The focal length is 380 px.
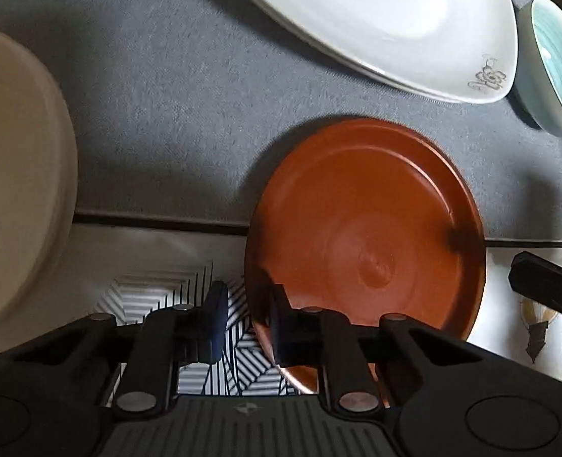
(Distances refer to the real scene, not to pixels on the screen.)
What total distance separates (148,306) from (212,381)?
4.1 centimetres

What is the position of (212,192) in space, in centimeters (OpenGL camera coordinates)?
(-2.8, 1.5, -15.3)

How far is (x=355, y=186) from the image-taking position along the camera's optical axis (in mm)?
170

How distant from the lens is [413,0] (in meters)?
0.191

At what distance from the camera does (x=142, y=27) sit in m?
0.143

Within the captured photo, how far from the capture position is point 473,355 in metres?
0.077

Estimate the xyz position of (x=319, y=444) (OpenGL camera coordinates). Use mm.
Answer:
(7, -34, -52)

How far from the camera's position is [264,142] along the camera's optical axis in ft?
0.530

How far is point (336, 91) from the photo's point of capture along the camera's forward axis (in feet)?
0.571

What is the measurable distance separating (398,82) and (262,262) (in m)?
0.099

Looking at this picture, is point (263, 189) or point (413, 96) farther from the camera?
point (413, 96)

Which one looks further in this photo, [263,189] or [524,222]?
[524,222]

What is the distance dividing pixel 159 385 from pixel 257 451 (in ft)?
0.082

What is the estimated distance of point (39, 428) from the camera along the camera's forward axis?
0.155 ft

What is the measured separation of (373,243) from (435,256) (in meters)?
0.042

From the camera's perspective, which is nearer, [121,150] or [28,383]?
[28,383]

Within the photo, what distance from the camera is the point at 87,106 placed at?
13.6 cm

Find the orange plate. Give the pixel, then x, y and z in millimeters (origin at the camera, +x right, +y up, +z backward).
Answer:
(368, 239), at (41, -5, -175)
